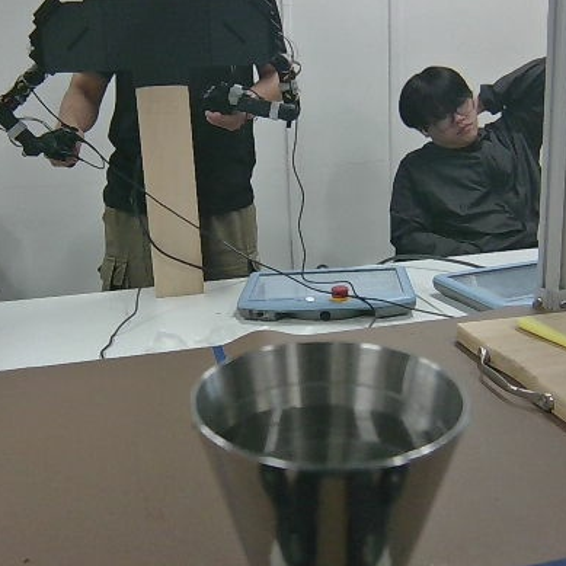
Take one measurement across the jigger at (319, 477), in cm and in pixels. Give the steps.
Actual size ≈ 6.8 cm
Opposite edges: (216, 477), (441, 477)
Apparent size = 441 - 216 = 225 px
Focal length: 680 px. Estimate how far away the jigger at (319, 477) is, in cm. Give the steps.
Depth = focal length * actual size / apparent size = 680 * 6.8 / 225 = 20.6 cm
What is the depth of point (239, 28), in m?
1.222
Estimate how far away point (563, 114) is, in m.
0.705
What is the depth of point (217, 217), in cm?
167.6
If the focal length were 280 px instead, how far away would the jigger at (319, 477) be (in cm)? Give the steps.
Depth = focal length * actual size / apparent size = 280 * 6.8 / 225 = 8.5 cm
